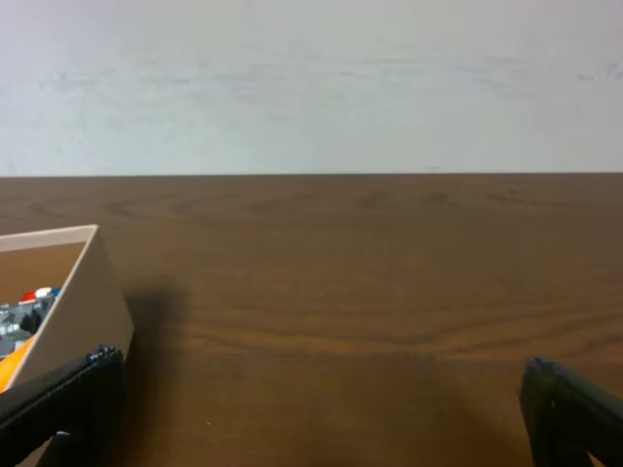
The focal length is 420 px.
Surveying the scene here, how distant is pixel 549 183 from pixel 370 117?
0.26 metres

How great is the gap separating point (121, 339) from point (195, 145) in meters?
0.36

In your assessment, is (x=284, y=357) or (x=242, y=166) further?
(x=242, y=166)

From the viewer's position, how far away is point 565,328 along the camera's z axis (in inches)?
13.05

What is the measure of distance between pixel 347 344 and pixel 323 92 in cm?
35.0

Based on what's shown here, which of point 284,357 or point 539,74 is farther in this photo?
point 539,74

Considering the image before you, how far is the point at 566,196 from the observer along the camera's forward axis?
0.52 meters

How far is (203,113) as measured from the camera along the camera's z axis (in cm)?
58.4

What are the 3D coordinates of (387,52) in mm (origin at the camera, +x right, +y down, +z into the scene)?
(95, -226, 521)

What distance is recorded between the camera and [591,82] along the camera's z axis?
0.52 metres

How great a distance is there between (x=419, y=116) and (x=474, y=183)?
119 millimetres

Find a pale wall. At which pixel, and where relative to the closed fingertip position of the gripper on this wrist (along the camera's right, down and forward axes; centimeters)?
(323, 78), offset (1.5, -23.5, 44.8)

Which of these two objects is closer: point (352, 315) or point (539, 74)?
point (352, 315)

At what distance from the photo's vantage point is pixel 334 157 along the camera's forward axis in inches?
23.55

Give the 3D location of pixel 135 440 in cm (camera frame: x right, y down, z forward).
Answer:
(-11.3, 13.3, 27.1)

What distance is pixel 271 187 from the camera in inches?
23.27

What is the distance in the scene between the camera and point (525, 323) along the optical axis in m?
0.34

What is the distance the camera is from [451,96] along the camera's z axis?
0.54 meters
